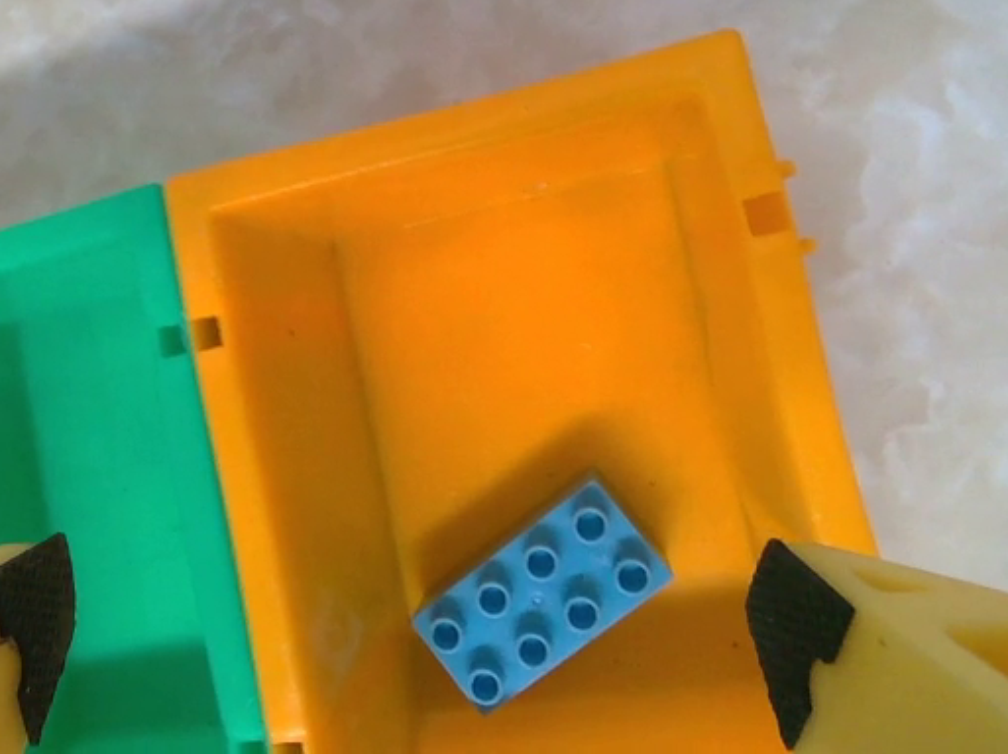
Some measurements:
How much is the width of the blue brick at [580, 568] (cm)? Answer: roughly 3.1 cm
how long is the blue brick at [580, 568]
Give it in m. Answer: roughly 0.063 m
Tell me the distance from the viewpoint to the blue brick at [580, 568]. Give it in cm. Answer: roughly 19.8 cm
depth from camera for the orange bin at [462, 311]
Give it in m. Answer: roughly 0.227 m
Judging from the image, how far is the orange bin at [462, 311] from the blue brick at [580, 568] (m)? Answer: roughly 0.077 m
